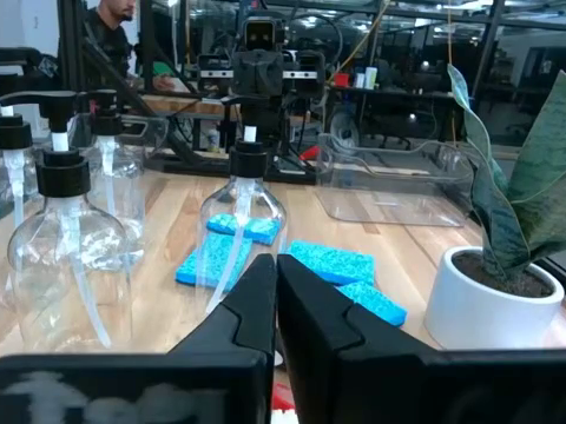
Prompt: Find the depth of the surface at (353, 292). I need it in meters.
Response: Roughly 0.397 m.

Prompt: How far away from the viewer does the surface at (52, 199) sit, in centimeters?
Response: Its depth is about 21.3 cm.

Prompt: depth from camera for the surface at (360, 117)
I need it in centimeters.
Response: Somewhere near 407.0 cm.

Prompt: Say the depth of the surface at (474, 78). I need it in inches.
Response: 172.8 in or so.

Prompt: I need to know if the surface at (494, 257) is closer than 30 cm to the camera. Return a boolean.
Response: False

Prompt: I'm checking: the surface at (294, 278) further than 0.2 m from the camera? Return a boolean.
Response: False

